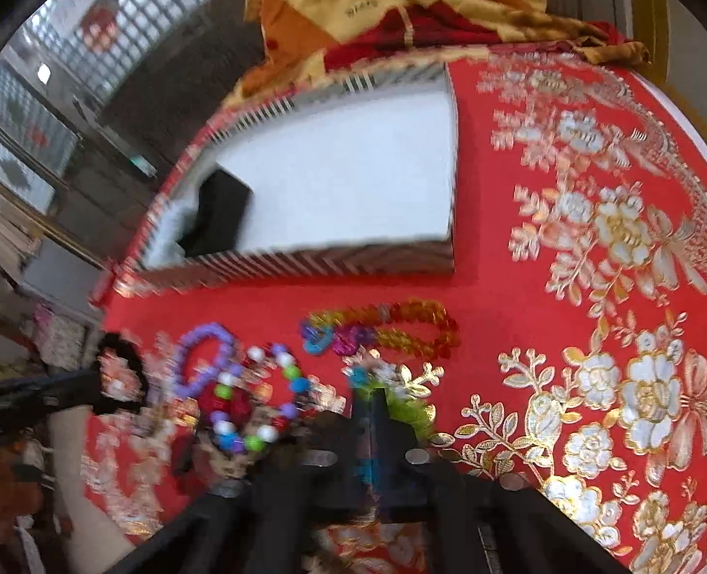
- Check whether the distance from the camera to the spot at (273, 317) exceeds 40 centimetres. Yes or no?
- no
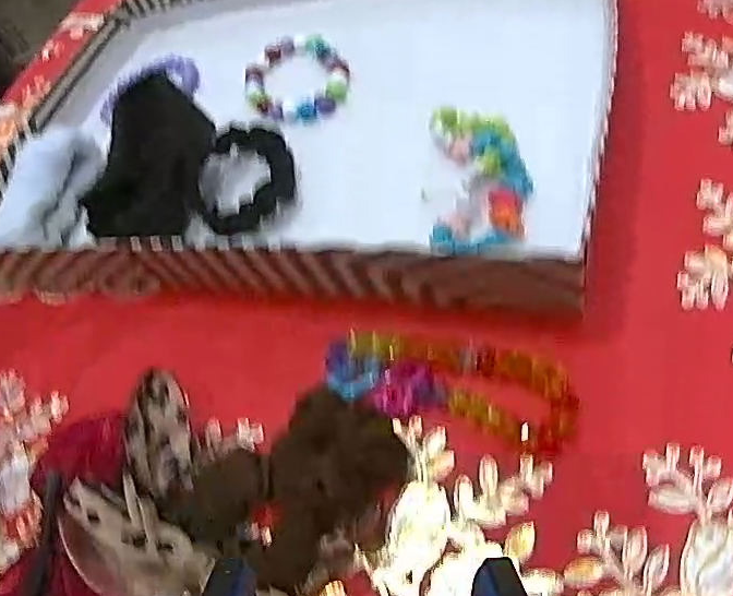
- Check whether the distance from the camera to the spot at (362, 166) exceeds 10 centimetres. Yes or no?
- yes
